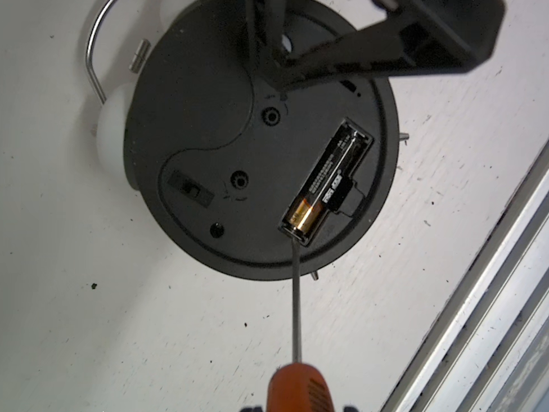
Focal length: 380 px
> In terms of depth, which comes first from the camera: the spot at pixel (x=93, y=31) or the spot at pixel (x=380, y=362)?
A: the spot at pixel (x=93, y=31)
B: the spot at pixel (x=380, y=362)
A
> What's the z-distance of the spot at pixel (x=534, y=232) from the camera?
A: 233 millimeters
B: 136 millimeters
A
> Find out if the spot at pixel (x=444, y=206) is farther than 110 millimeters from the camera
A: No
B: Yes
B
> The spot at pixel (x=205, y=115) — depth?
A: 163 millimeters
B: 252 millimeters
A
